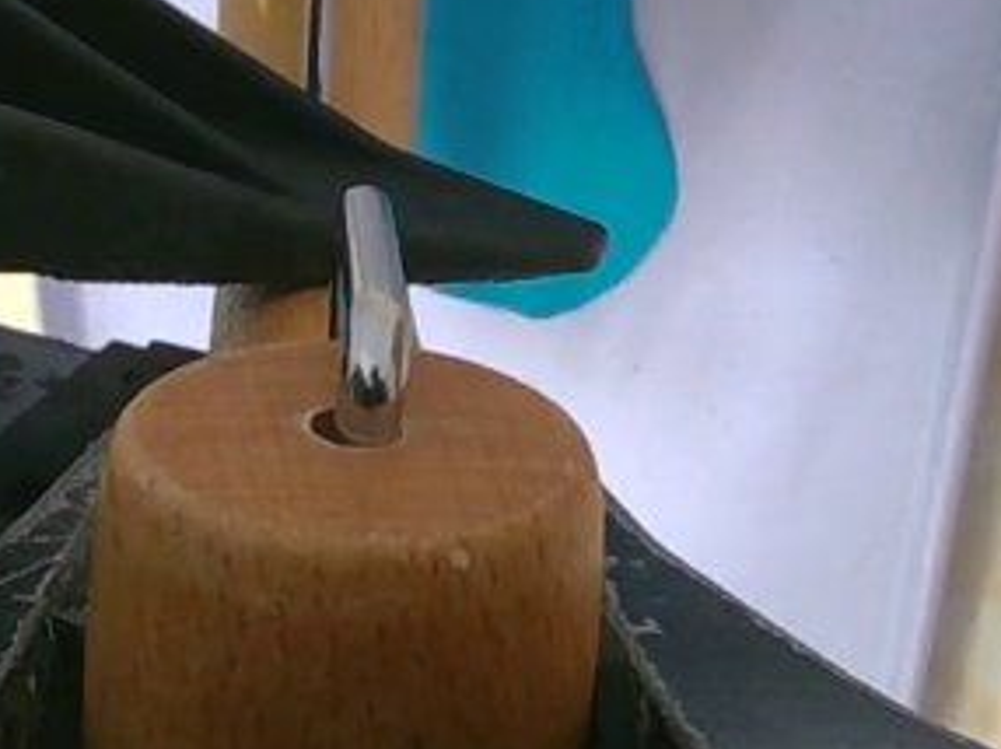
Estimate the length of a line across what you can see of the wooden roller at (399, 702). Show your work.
Actual size ≈ 2.7 cm
Edges: (85, 697), (589, 706)
Apparent size = sqrt((589 - 85)^2 + (706 - 697)^2) = 504 px
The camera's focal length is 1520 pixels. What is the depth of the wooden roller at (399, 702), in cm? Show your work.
Distance from the camera = focal length * actual size / apparent size = 1520 * 2.7 / 504 = 8.1 cm
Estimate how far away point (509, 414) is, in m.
0.099
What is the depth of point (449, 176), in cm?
17.3
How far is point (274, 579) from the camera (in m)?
0.083
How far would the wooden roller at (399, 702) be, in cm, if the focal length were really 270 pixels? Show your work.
Distance from the camera = focal length * actual size / apparent size = 270 * 2.7 / 504 = 1.4 cm
